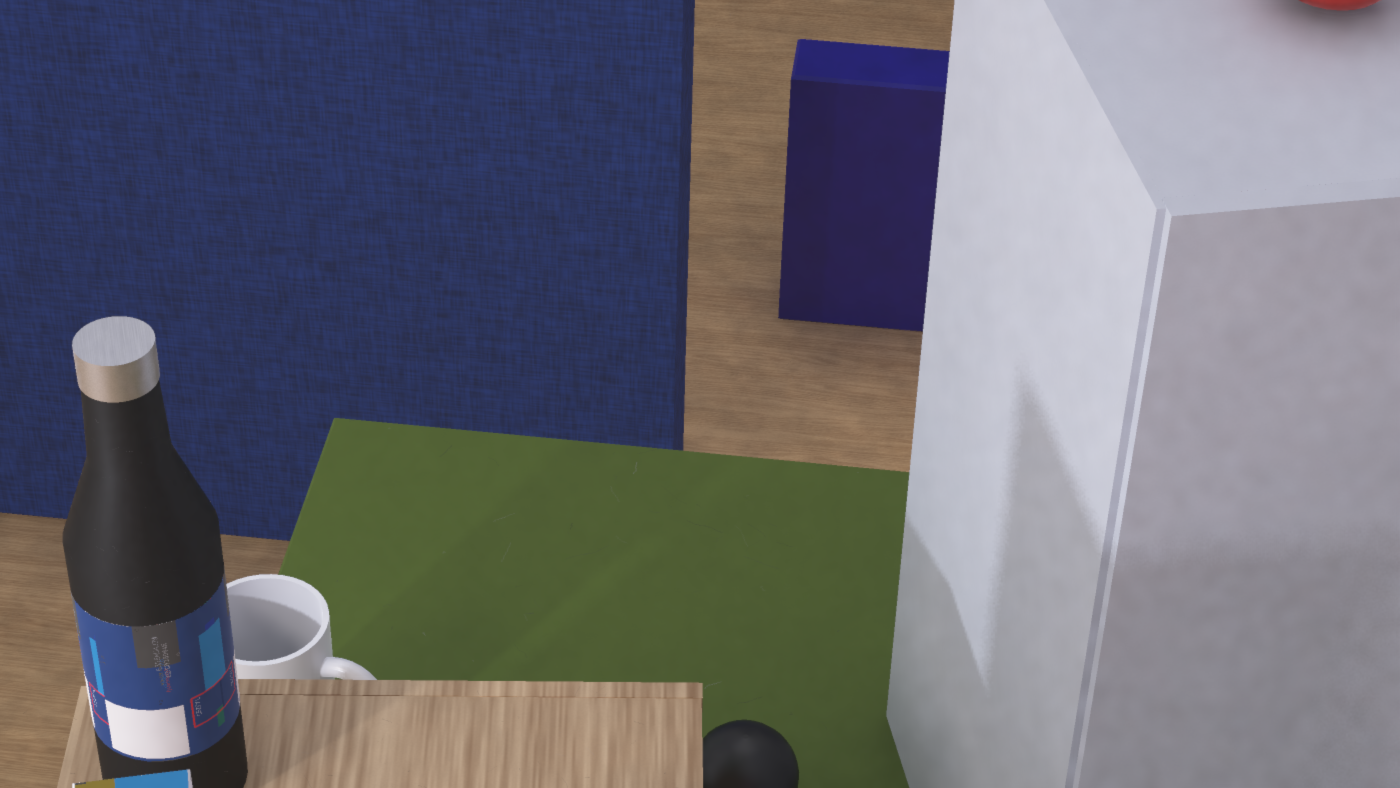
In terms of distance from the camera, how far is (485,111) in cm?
254.1

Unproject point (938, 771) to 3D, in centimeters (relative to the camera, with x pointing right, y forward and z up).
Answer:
(11.9, 133.6, -18.9)

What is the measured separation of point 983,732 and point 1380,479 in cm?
28.0

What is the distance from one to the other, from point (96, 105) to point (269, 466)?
0.462m

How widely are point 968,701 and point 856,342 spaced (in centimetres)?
197.9

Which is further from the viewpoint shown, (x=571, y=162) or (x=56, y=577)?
(x=56, y=577)

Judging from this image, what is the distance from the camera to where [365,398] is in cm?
278.1

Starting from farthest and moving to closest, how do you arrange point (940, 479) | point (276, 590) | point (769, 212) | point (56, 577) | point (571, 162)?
1. point (769, 212)
2. point (56, 577)
3. point (571, 162)
4. point (276, 590)
5. point (940, 479)

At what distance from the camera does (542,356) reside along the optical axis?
8.917ft

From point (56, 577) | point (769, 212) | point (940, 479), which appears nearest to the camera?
point (940, 479)

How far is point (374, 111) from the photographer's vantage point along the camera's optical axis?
2556mm

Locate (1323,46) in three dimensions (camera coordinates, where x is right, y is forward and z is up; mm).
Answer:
(237, 1015, 132)

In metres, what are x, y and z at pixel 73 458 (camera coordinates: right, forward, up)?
(-0.676, 2.882, -0.070)

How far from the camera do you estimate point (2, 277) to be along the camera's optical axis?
273.7cm

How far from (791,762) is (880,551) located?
22.2 cm

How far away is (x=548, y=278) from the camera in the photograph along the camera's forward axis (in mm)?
2655

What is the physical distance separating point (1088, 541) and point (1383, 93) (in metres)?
0.204

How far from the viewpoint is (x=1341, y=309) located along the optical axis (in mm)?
964

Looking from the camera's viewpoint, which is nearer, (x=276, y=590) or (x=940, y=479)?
(x=940, y=479)

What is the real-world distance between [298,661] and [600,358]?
1408 mm

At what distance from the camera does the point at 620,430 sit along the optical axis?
2767 millimetres

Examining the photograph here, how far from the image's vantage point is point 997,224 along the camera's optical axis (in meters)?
1.133
